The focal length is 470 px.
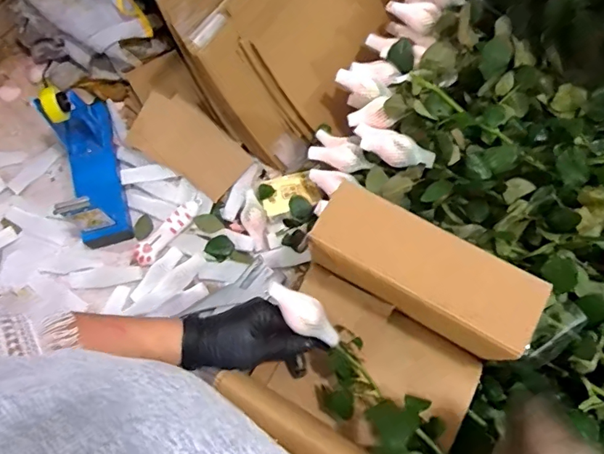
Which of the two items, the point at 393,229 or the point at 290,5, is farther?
the point at 290,5

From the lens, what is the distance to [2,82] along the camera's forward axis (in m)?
0.724

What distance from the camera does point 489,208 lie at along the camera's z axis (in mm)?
530

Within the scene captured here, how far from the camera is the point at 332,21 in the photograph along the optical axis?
0.628 metres

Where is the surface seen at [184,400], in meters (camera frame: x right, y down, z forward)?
(-0.075, 0.110, 0.300)

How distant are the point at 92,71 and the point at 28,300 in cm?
33.8

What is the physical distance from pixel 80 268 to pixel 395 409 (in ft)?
1.478

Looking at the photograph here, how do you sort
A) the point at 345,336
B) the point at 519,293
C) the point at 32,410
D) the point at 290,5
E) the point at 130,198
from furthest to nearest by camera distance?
the point at 130,198 → the point at 290,5 → the point at 345,336 → the point at 519,293 → the point at 32,410

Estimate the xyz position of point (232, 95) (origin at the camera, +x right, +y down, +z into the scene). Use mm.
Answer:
(-84, -160, 572)

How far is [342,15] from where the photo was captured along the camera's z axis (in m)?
0.636

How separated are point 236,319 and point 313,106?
1.092ft

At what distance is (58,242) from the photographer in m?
0.646

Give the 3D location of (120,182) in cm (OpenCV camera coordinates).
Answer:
(-25.4, -6.2, 65.7)

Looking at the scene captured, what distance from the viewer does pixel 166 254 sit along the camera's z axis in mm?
622

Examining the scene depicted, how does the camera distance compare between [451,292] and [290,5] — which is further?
[290,5]

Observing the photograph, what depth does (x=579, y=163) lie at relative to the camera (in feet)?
1.691

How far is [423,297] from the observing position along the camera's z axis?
16.57 inches

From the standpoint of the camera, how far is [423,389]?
19.30 inches

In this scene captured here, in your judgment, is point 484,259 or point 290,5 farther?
point 290,5

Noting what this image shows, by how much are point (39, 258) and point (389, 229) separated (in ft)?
1.584

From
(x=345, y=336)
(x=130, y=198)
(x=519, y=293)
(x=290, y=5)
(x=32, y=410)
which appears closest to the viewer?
(x=32, y=410)

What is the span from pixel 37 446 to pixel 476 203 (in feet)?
1.555

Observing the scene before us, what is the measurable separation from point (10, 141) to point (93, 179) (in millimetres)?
164
